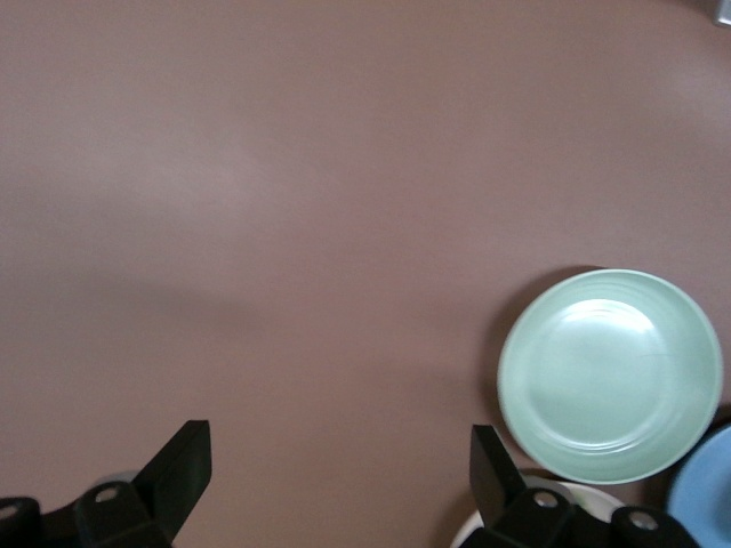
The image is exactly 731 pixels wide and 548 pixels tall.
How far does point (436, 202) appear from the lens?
16.11 inches

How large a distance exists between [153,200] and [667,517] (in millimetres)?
430

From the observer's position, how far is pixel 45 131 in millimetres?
406

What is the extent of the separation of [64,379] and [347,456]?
28.4cm

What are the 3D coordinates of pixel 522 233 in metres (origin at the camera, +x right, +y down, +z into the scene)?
(0.143, -0.042, 0.411)

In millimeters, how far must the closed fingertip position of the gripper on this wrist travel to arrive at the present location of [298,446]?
289

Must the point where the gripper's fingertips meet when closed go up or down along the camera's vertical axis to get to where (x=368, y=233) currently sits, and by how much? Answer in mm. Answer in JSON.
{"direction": "up", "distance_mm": 104}

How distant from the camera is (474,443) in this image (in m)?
0.14

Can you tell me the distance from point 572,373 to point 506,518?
1.161 ft

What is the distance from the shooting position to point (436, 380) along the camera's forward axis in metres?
0.42

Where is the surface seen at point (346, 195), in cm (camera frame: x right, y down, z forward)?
(-2.1, -7.7, 40.9)

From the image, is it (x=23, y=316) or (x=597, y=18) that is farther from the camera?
(x=23, y=316)

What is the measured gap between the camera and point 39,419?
0.43 meters

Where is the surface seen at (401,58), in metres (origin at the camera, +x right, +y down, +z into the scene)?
(0.029, -0.199, 0.398)

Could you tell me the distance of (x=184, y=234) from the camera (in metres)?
0.41

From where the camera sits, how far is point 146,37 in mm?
398

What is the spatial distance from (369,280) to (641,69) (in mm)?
312

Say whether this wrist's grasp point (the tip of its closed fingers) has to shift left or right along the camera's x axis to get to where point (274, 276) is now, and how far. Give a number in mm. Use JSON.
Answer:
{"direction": "left", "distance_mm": 78}

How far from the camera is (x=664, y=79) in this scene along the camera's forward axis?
39.8cm

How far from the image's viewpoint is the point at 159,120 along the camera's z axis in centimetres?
40.4

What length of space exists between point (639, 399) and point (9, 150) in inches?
24.84

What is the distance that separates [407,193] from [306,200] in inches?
3.66

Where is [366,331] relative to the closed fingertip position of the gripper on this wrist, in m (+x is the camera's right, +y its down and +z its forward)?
(0.007, -0.012, 0.255)
